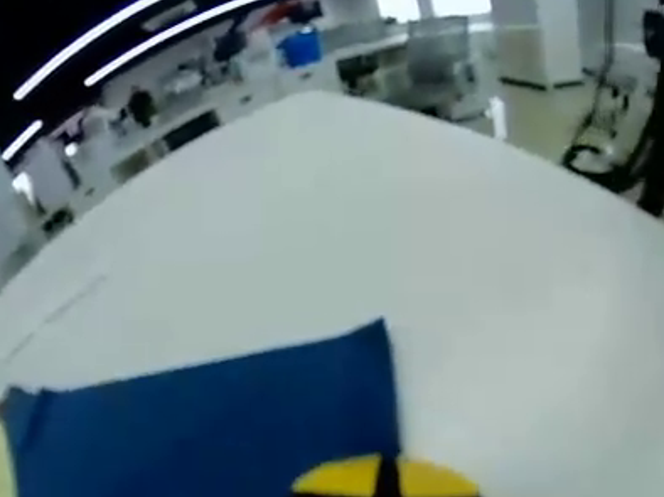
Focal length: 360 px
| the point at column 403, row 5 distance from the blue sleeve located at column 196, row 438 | 6781 mm |
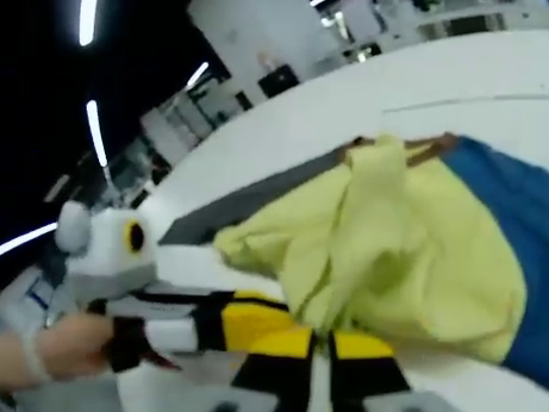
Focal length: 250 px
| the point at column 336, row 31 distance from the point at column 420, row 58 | 2084 mm |
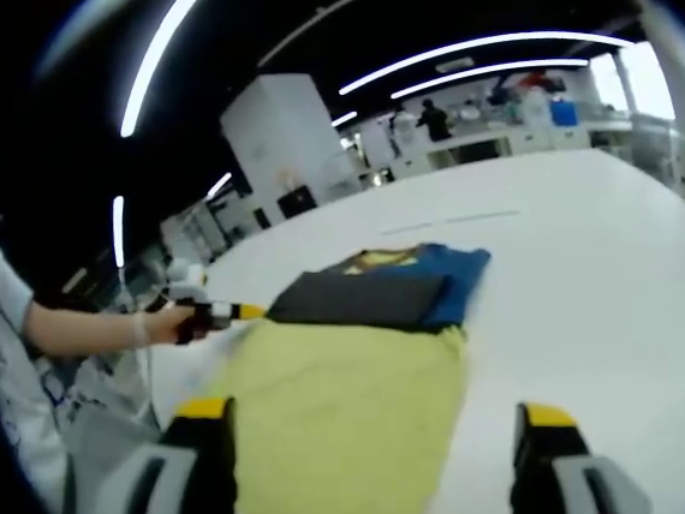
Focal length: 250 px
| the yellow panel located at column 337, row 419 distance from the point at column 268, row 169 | 3202 mm |
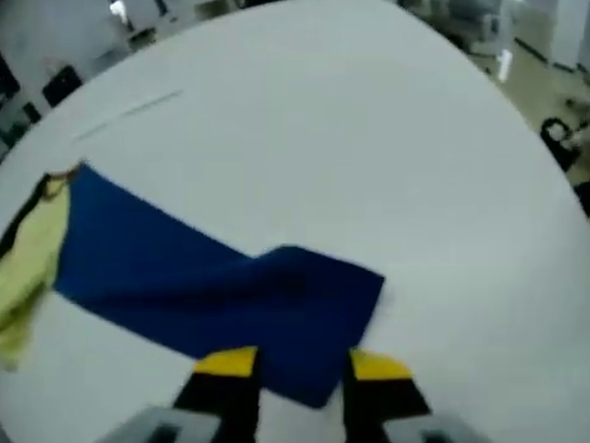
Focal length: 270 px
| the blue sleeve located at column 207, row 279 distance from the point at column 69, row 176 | 362 mm |
